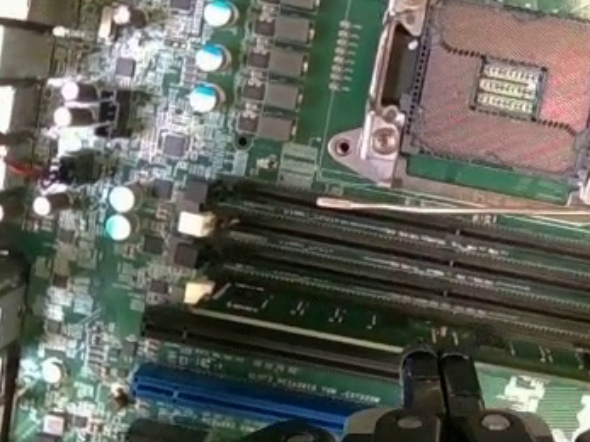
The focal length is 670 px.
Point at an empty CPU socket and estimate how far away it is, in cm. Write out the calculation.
Pixel: (505, 85)
Opposite edges: (494, 164), (525, 9)
Size in pixels = sqrt((525 - 494)**2 + (164 - 9)**2) = 158 px
Real size ~ 4.9 cm
Depth = focal length * real size / size in pixels = 670 * 4.9 / 158 = 20.8 cm
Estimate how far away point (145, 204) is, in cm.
21.7
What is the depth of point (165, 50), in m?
0.211
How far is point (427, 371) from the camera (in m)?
0.137
